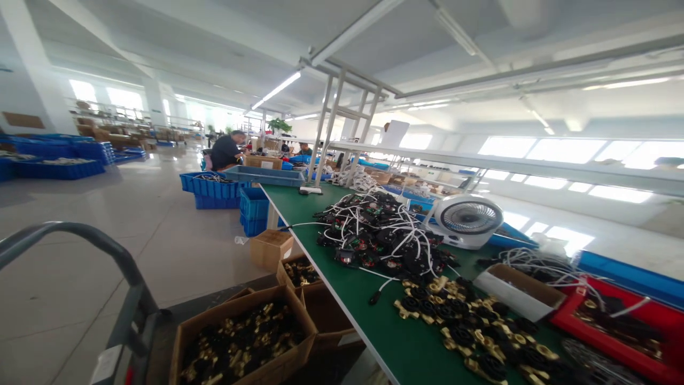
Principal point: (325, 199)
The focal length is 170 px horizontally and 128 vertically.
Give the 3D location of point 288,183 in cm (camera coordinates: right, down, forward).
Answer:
(-28.3, -15.6, 127.7)

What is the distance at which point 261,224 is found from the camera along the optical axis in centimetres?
160.4

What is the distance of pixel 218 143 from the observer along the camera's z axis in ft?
7.38

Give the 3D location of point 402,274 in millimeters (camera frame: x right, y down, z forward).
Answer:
(213, 281, 470)

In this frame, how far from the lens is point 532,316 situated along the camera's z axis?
394 mm

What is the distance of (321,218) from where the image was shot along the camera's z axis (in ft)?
2.32

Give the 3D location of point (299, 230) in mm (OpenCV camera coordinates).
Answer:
(-102, 162, 654)

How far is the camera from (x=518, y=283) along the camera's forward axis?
0.49 meters

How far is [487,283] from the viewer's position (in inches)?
17.93

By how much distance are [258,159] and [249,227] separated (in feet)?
2.81

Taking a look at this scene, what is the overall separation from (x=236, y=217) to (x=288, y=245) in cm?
113.9

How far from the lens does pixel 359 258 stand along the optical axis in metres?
0.51

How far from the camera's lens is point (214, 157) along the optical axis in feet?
7.71

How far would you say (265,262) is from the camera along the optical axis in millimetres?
1130

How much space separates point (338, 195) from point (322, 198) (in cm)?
14.6
